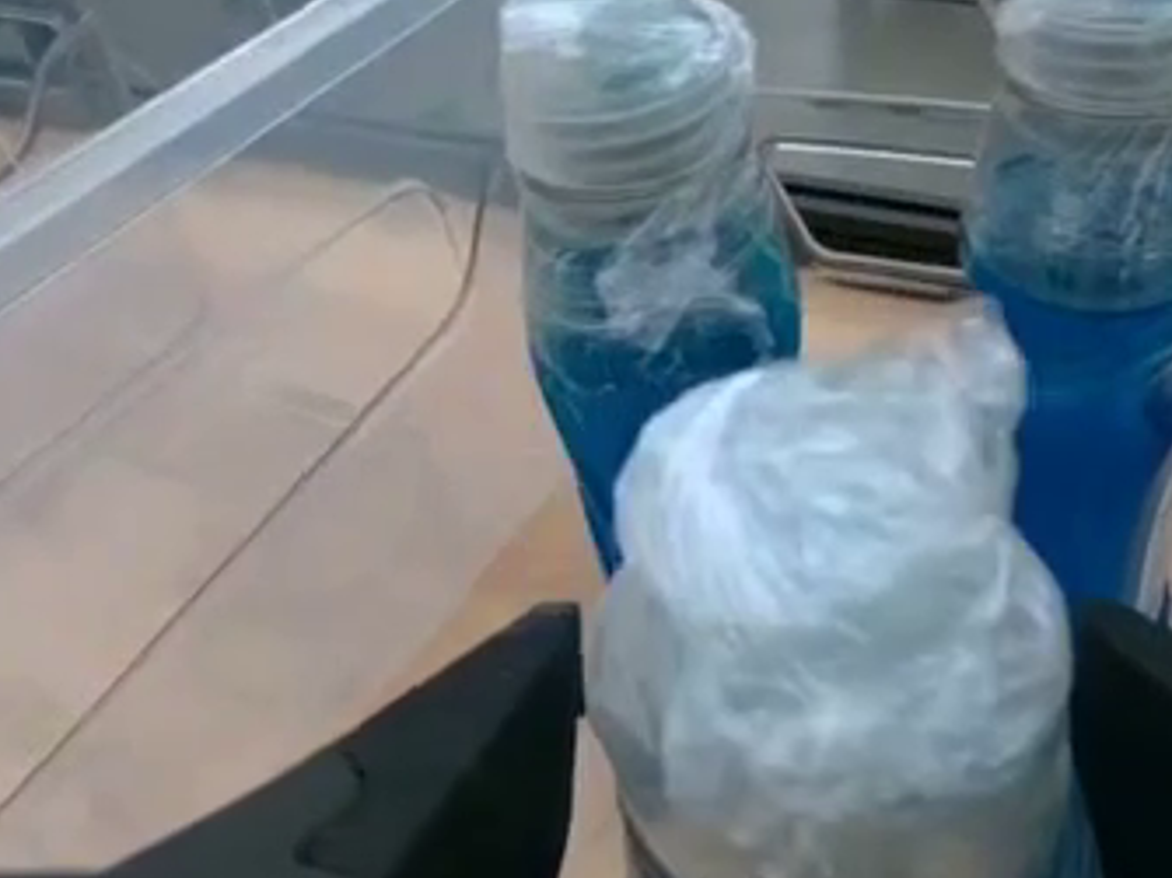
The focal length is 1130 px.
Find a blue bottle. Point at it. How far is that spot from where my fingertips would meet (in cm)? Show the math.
Where the fingertips would meet: pixel (810, 641), depth ≈ 10.9 cm
Blue bottle: pixel (855, 694), depth ≈ 8.6 cm
Ahead = object depth - fingertip depth = 8.6 - 10.9 = -2.3 cm
Right of the fingertips ≈ 0.1 cm
Down from the fingertips ≈ 0.0 cm
Total distance = √(ahead² + right² + down²) = √((-2.3)² + 0.1² + 0.0²) = 2.3 cm
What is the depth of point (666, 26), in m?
0.130
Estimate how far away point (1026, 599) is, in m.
0.091
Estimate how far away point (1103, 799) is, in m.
0.095
